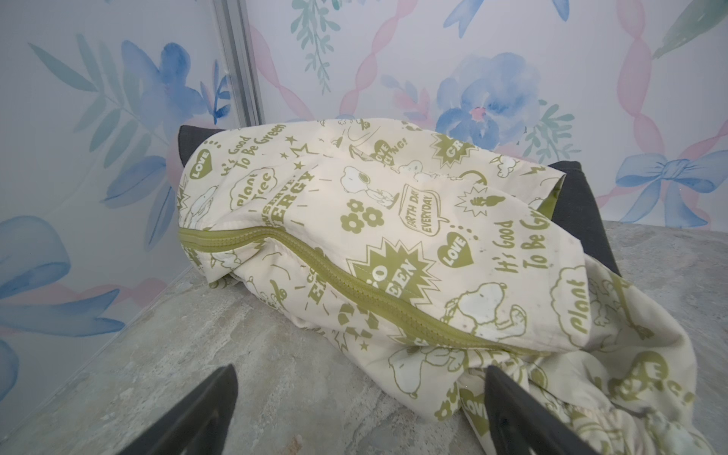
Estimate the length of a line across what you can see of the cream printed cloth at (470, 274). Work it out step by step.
Physical size ≈ 23.4 cm
Edge pixels: (394, 397), (540, 165)
Size in pixels = sqrt((540 - 394)^2 + (397 - 165)^2) = 274 px
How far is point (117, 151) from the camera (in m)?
0.277
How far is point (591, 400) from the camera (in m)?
0.149
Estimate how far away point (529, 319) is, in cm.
14.8
